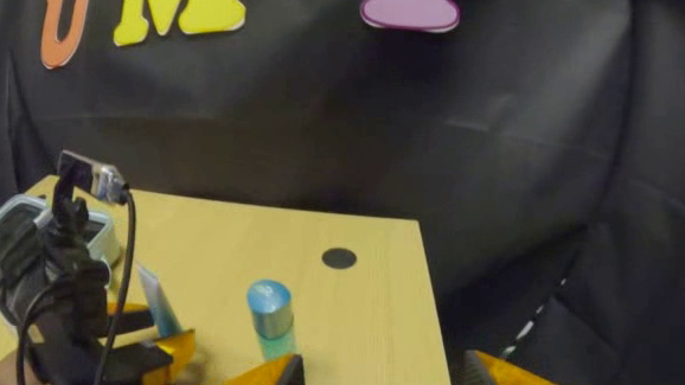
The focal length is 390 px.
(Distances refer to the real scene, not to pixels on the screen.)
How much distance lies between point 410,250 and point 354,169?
0.203 metres

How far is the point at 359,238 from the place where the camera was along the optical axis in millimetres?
696

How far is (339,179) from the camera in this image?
0.751 m

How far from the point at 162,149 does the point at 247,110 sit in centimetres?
22.6

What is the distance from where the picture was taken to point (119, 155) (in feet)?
2.607

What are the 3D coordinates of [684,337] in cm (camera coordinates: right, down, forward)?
(62.5, 29.2, 45.8)

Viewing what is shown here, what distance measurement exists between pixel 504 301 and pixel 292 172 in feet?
1.966

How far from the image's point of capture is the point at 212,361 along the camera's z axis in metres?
0.414

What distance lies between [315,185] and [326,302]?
11.92 inches

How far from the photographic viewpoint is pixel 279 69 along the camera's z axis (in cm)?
66.4

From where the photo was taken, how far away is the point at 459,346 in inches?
36.26

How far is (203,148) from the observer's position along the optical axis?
0.756 meters

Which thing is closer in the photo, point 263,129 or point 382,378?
point 382,378

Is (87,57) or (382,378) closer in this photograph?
(382,378)

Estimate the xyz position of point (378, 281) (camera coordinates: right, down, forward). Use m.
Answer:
(0.055, 0.153, 0.581)

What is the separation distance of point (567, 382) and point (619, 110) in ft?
2.477

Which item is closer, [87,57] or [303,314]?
[303,314]

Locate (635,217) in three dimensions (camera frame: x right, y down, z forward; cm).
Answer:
(57.6, 4.4, 61.0)

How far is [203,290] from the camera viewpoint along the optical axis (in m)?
0.542

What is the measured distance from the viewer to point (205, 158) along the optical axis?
76.6cm

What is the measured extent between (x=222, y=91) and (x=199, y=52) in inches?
4.01
